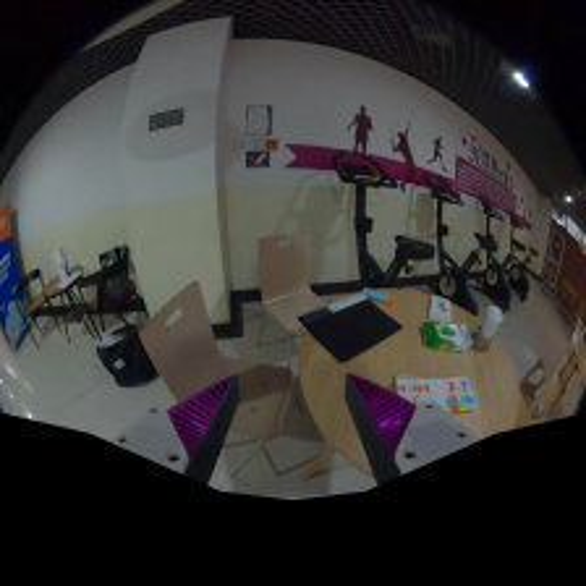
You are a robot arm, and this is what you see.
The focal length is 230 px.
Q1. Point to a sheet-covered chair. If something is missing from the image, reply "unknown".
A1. unknown

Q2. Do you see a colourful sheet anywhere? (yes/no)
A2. Yes

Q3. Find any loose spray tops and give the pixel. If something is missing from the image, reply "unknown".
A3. unknown

